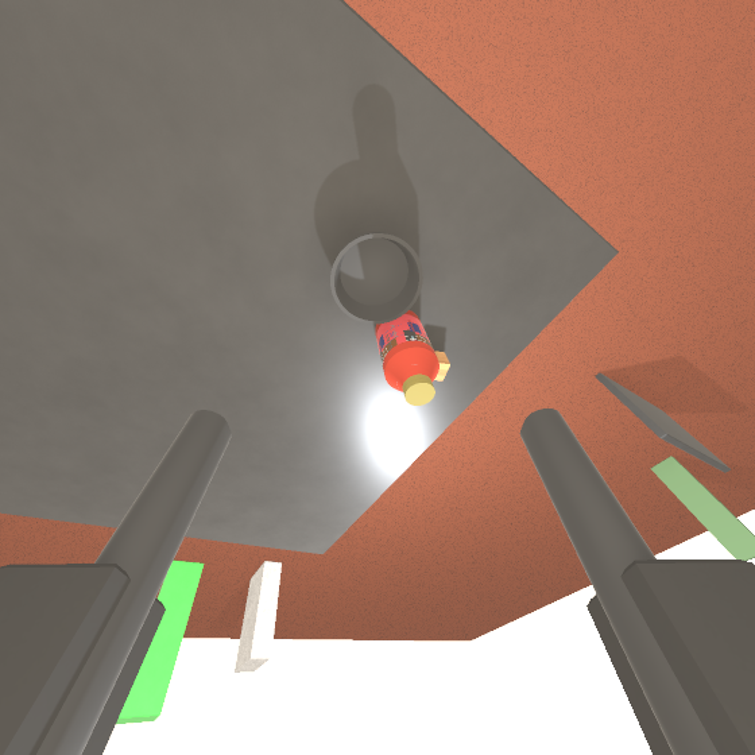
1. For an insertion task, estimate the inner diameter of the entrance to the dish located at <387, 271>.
approximately 89 mm
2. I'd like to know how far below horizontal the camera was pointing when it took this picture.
approximately 51°
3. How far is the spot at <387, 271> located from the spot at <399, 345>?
approximately 88 mm
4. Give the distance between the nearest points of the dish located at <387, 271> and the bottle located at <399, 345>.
approximately 5 mm
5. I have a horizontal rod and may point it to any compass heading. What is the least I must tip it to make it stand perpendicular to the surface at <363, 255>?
approximately 90°
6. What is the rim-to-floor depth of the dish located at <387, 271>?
approximately 26 mm
